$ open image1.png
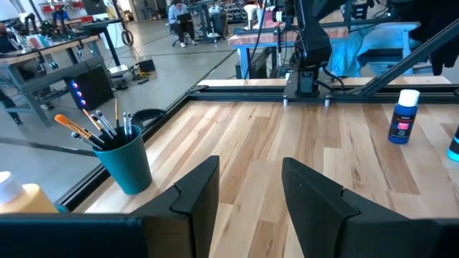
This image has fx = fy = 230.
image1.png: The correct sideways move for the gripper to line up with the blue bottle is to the right.
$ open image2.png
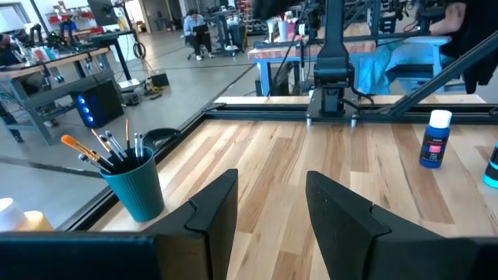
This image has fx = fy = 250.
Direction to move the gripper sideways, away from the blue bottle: left.
